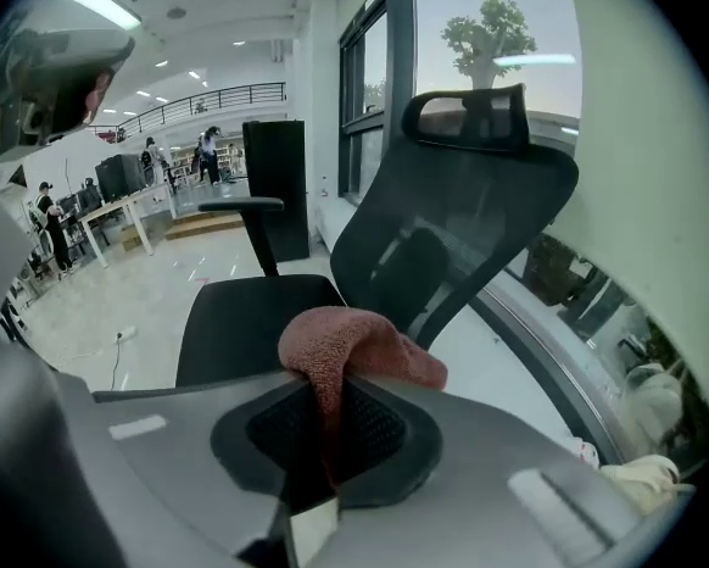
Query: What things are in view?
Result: Office chair, reddish cloth, gripper, tables, people, windows, railing
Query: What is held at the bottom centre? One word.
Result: Cloth
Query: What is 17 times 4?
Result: 17 times 4 is 68.
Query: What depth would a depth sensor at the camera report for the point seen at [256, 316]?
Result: It's roughly 44.6 cm from the lens.
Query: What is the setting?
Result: It is a bright indoor workspace with a shiny pale floor and large windows.
